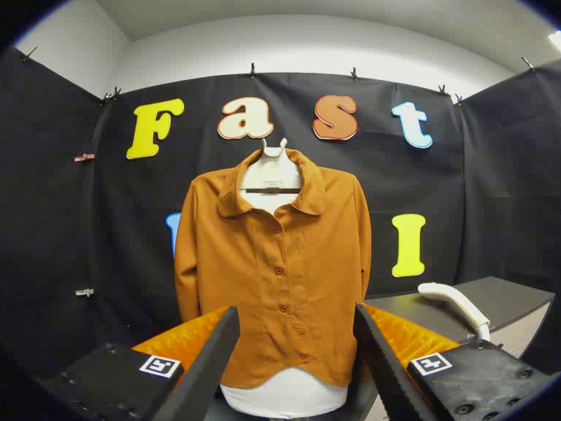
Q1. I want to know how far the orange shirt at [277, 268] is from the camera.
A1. Around 482 millimeters.

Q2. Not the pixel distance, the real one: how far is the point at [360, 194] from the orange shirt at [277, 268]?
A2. It's about 266 millimeters.

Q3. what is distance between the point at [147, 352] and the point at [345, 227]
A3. I'd say 466 millimeters.

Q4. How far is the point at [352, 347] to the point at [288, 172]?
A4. ~488 millimeters

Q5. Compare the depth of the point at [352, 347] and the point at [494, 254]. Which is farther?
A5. I'd go with the point at [494, 254].

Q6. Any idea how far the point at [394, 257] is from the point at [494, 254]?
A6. They're about 583 millimeters apart.

